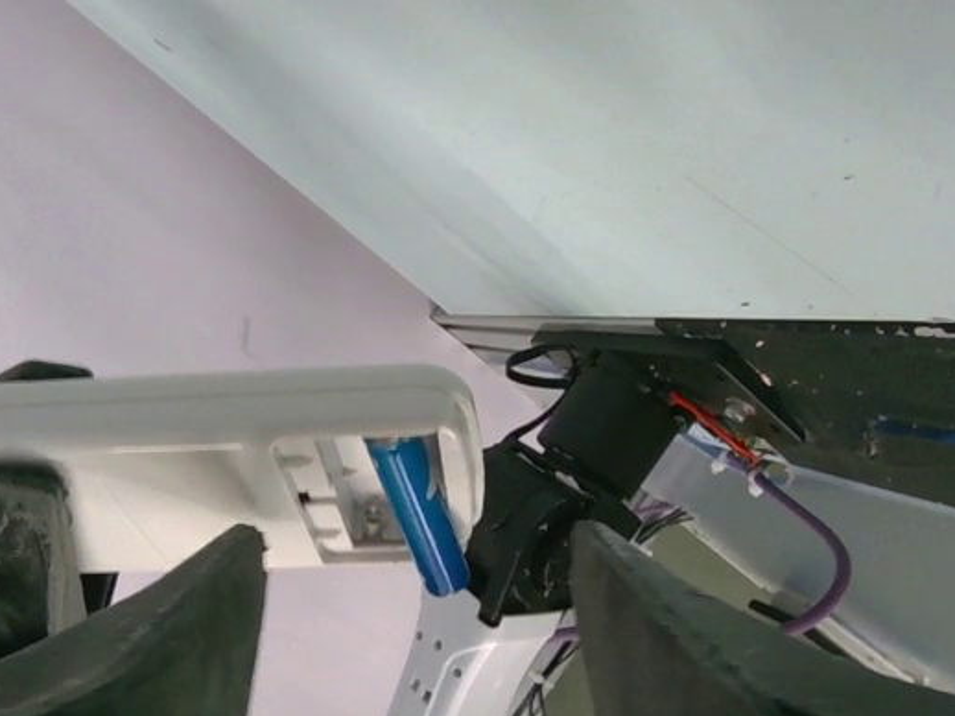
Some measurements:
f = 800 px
| finger-to-blue battery seen at 402,462 gap | 0.7 in |
